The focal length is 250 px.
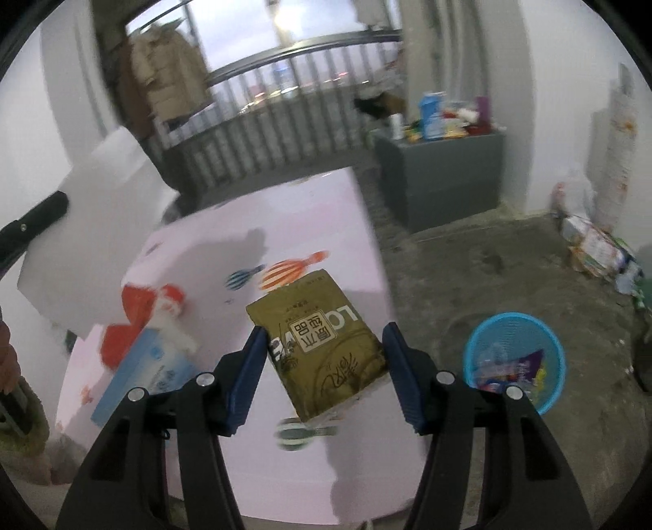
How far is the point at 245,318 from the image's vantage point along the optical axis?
0.30 m

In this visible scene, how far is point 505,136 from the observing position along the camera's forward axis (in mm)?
808

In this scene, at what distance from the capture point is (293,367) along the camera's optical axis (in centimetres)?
10.6

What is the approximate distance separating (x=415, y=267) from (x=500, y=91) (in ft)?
3.40

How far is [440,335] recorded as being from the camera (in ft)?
2.39

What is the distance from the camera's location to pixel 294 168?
2.16 metres

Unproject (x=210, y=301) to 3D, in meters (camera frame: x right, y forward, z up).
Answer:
(-0.164, 0.342, -0.045)

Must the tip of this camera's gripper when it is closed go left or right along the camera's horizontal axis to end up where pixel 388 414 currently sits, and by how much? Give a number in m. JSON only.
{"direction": "right", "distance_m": 0.056}

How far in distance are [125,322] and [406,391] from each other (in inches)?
12.63

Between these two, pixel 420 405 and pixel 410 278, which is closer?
pixel 420 405

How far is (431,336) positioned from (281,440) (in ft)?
2.22

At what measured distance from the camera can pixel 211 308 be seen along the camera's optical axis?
33.0cm

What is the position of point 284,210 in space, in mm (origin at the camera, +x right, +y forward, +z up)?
(-72, 474, 116)

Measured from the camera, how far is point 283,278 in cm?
33.7

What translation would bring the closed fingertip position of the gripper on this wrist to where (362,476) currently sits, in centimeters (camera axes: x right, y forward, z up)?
(3.2, 2.0, -12.8)

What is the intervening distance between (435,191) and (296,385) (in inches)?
41.90

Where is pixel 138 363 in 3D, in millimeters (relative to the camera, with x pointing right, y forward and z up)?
(-189, 195, -96)

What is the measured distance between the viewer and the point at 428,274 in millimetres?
918

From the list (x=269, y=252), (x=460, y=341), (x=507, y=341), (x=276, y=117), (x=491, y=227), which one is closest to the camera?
(x=269, y=252)

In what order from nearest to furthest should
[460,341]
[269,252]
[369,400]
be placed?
[369,400] < [269,252] < [460,341]

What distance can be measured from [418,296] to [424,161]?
0.52 m

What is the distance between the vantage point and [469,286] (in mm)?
822

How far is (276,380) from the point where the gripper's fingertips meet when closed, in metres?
0.13

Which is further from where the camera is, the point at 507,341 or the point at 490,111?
the point at 490,111

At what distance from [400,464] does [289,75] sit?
7.990 ft

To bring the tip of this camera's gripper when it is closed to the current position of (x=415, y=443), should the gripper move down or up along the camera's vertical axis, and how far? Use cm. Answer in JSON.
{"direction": "down", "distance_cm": 10.5}
